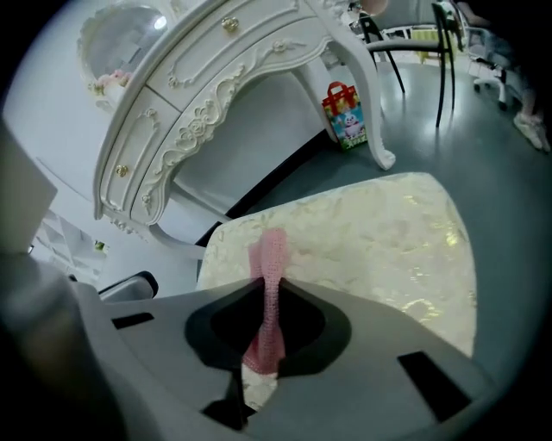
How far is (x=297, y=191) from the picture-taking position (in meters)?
0.754

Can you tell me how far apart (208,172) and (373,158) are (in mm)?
911

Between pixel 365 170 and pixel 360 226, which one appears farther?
pixel 365 170

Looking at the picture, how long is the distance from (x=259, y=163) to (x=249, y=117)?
0.880 ft

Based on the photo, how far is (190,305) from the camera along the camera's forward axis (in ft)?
0.176

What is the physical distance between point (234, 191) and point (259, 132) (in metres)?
0.411

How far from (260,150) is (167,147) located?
547mm

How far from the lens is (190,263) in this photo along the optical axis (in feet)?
3.362

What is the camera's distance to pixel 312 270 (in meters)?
0.095

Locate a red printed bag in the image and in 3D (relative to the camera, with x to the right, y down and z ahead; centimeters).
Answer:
(345, 116), at (33.8, -47.5, 49.0)

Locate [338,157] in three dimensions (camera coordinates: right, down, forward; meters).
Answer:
(0.369, -0.339, 0.674)

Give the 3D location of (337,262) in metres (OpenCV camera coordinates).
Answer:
(0.046, 0.034, 0.087)

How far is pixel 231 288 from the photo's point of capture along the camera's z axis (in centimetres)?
8.2

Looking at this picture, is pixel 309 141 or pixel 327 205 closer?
pixel 327 205

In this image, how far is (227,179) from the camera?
78.0 centimetres

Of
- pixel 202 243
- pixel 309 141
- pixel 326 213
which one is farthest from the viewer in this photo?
pixel 202 243

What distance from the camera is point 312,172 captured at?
2.449ft

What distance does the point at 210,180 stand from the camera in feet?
2.463
